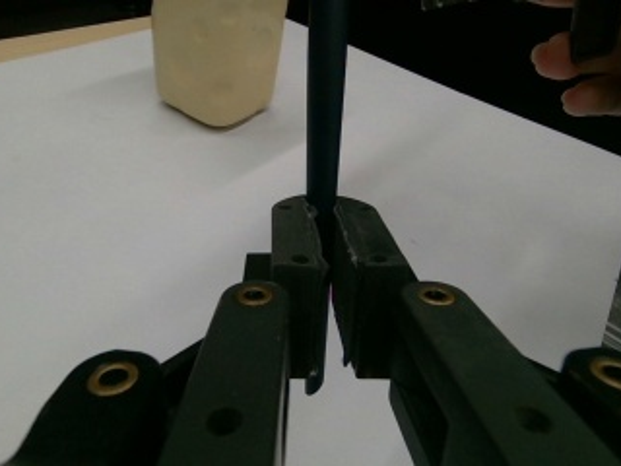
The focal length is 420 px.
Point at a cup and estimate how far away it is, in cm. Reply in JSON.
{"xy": [216, 59], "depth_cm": 30.0}
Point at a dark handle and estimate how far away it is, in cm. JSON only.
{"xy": [326, 117], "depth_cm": 8.4}
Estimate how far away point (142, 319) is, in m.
0.21
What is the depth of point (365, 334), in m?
0.08
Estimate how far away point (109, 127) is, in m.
0.33
